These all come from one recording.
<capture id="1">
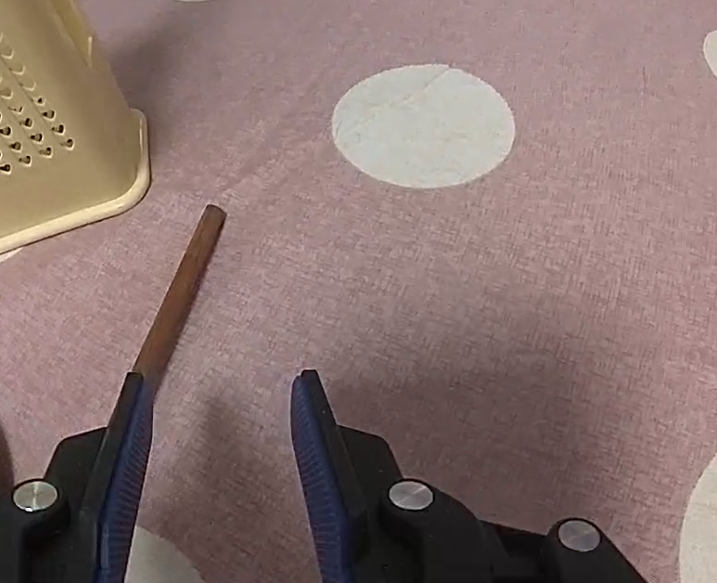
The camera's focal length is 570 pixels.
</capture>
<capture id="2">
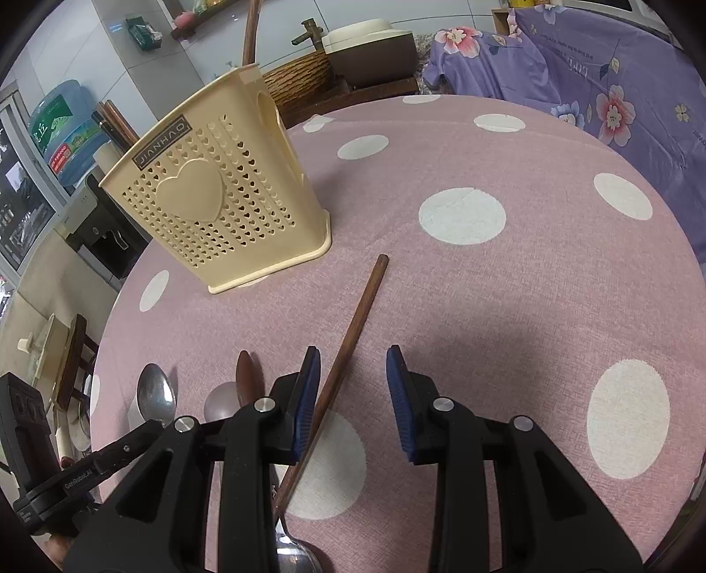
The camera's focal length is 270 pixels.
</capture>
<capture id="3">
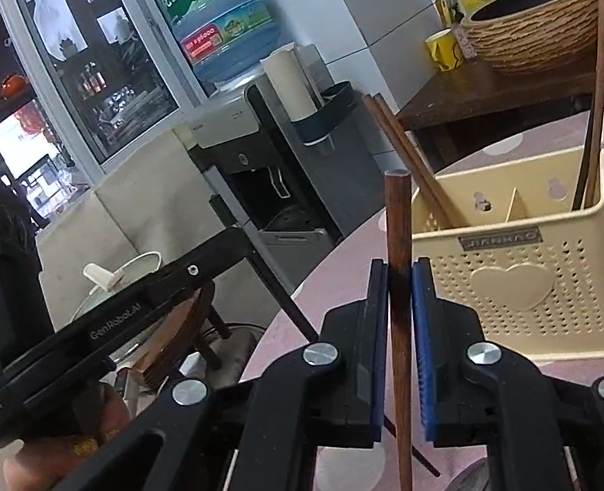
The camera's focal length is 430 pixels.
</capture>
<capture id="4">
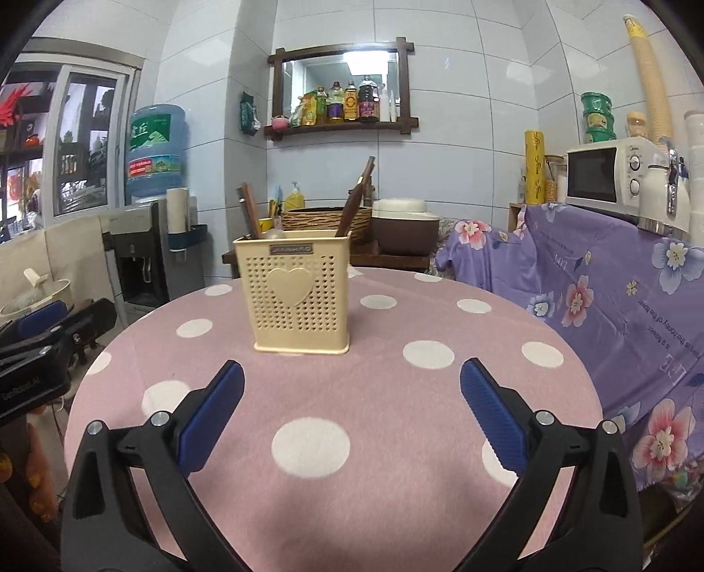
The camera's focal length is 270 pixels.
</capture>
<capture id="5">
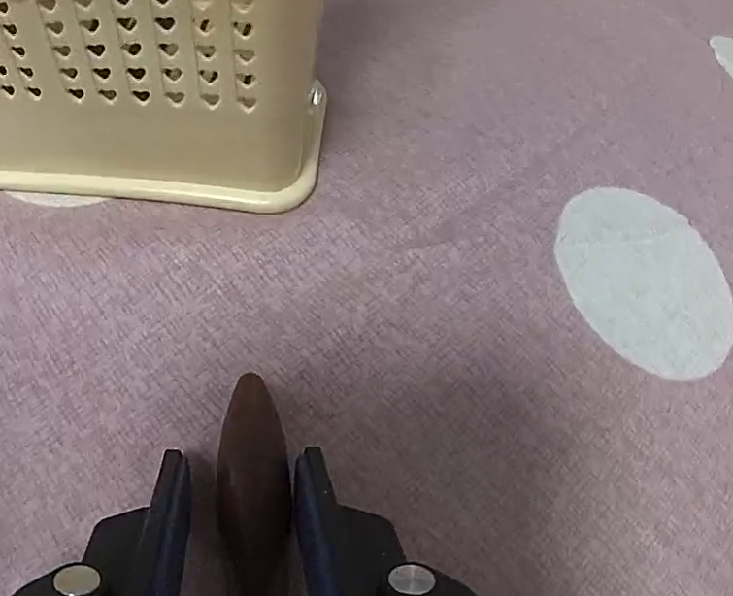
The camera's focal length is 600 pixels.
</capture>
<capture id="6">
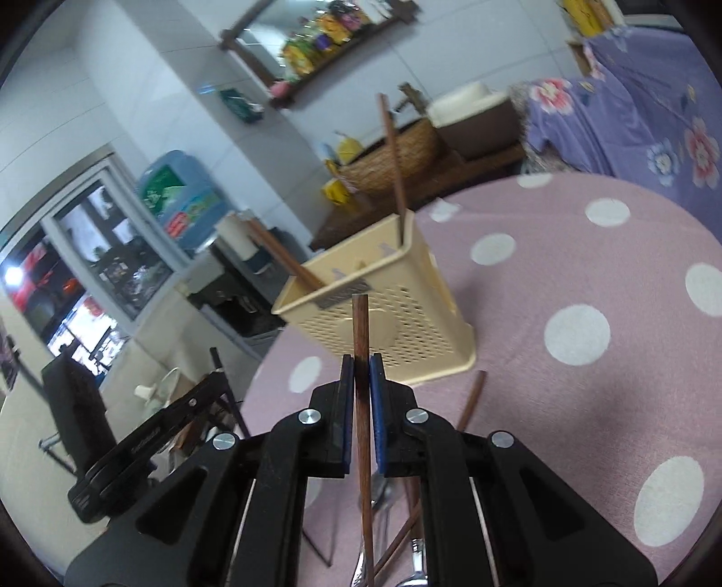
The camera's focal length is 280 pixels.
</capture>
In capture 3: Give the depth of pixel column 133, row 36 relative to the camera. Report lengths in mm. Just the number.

1139

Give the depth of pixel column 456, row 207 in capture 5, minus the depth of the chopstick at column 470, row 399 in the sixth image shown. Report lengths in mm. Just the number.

-51

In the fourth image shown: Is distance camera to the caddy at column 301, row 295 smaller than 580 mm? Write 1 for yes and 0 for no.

1

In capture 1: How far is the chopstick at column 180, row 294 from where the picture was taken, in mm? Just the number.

178

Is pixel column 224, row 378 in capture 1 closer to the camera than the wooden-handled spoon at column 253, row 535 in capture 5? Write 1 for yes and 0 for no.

0

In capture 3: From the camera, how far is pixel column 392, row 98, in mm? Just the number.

1023

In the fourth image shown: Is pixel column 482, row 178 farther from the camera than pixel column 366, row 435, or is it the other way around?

pixel column 482, row 178

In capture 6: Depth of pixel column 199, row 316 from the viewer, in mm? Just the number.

1064

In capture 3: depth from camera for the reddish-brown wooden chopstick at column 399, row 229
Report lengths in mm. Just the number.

119

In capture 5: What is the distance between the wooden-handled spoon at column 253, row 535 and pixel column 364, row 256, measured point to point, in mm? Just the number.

81

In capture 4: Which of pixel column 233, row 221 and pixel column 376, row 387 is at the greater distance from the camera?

pixel column 233, row 221

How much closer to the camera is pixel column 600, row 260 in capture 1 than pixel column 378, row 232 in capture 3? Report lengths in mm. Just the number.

443

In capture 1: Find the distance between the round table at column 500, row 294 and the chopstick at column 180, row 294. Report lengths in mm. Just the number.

101

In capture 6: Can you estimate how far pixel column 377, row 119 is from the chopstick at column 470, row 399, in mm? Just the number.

1154

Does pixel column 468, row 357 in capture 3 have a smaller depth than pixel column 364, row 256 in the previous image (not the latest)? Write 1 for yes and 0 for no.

1

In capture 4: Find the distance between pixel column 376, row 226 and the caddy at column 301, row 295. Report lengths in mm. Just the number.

625

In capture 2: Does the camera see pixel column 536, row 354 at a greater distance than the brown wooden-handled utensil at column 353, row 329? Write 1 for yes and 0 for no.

0

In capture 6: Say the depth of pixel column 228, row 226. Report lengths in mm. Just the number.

835

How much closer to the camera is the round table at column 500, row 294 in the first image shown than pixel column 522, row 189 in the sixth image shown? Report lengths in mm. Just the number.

247

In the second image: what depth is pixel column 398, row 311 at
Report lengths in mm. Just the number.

166

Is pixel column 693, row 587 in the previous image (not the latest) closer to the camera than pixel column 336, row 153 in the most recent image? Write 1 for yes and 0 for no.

1

